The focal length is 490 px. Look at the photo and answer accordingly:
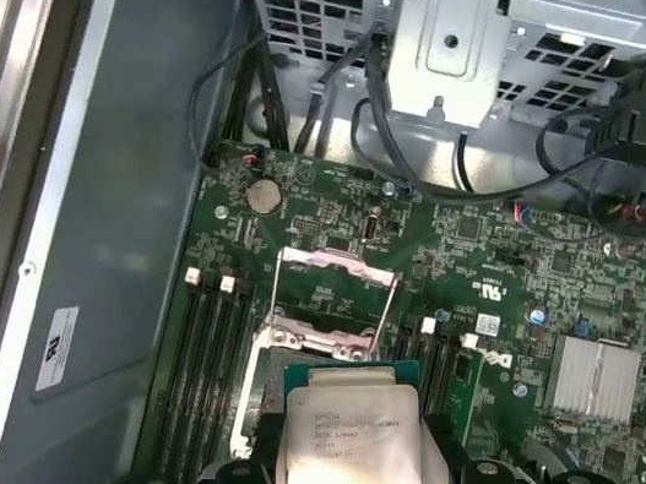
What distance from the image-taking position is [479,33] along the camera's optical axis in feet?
0.697

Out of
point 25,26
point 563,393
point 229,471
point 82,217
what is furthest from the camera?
point 25,26

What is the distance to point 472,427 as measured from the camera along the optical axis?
0.280m

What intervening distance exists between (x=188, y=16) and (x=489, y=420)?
26.9cm

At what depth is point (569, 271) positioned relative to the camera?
0.285 metres

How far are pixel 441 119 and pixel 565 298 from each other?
145mm

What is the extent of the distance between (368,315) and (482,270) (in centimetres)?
7.2

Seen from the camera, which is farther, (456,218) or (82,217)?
(456,218)

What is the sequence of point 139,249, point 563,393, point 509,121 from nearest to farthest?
point 139,249
point 563,393
point 509,121

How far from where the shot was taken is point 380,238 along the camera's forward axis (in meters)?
0.289

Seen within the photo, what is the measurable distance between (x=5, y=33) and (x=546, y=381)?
1.362 feet

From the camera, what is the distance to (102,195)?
0.185 metres

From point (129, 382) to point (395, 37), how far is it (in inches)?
8.53

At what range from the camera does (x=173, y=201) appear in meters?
0.264

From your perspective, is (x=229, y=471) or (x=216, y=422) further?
(x=216, y=422)

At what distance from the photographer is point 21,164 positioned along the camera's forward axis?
14.4 centimetres

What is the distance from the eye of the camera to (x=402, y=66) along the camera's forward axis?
8.35 inches

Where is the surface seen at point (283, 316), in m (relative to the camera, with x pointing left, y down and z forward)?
(0.022, 0.043, 0.278)

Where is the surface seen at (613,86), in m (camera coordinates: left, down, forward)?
(-0.151, -0.081, 0.250)

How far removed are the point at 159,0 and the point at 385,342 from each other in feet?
0.678

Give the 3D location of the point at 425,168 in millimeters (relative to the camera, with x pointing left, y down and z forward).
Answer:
(-65, -46, 305)

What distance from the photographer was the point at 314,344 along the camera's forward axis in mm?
278

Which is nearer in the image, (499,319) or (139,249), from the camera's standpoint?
(139,249)
